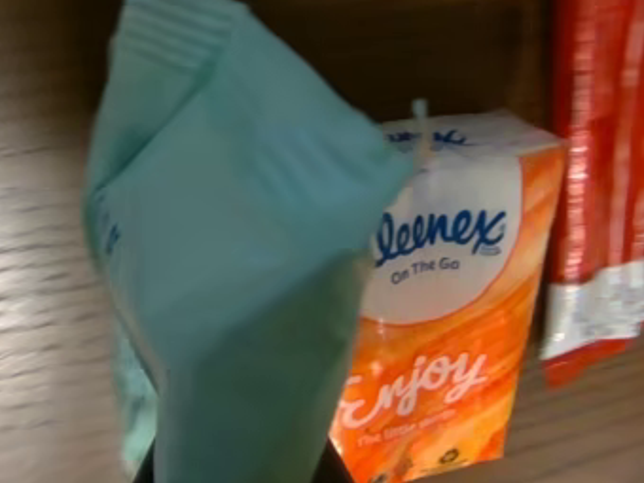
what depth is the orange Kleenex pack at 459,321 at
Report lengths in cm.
About 11.7 cm

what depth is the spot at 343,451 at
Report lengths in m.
About 0.117 m

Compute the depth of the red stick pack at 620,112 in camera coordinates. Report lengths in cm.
About 12.8 cm

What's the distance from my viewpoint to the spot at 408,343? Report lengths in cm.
About 11.3 cm

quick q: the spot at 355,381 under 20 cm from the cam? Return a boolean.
True

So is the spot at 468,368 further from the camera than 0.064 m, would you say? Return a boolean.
True

